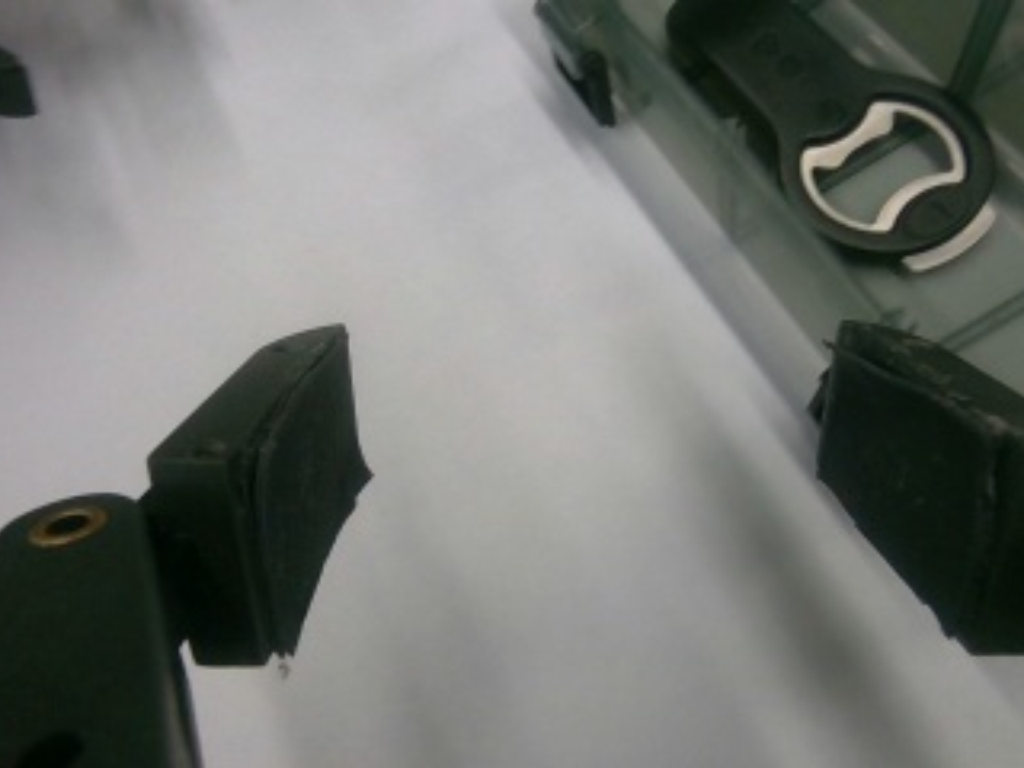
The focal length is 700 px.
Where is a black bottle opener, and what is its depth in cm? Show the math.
Location: (817, 104)
Opposite edges: (669, 38), (990, 224)
Size in the image = √((990 − 669)² + (224 − 38)²) = 371 px
True size ≈ 9.2 cm
Depth = focal length × true size / size in the image = 700 × 9.2 / 371 = 17.4 cm
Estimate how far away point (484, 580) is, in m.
0.16
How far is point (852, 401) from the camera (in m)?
0.09
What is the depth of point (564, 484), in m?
0.16
